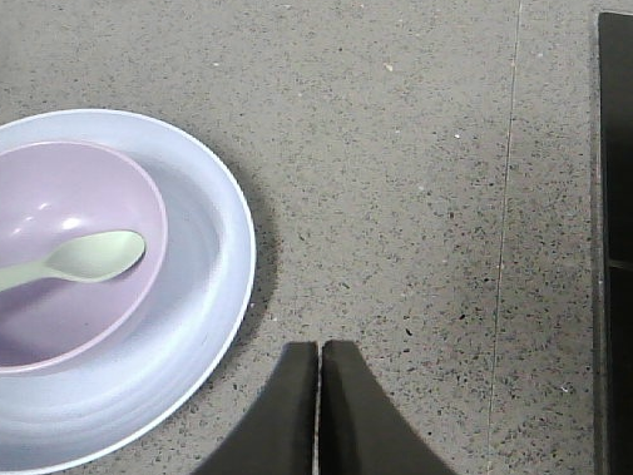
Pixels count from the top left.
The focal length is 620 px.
The depth of the spot at (257,374) is 33 centimetres.
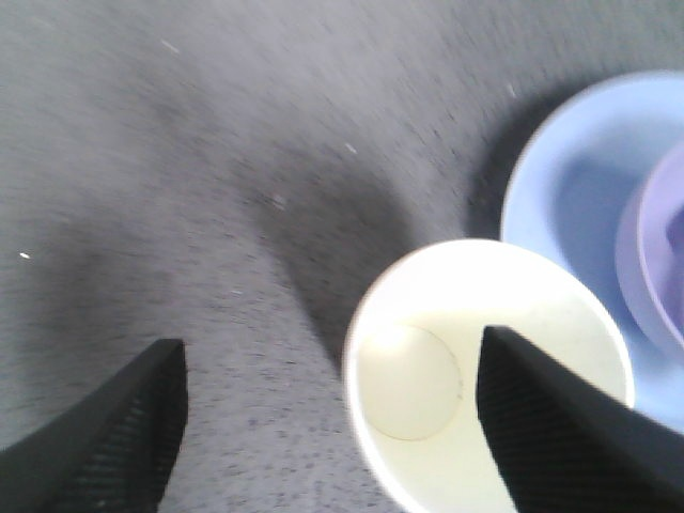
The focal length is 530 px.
The depth of the spot at (607,461) is 7 centimetres.
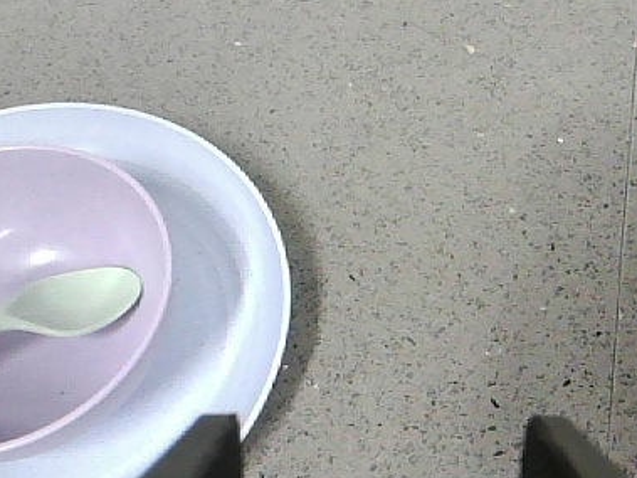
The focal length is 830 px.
The depth of the spot at (476,217) is 39 centimetres.
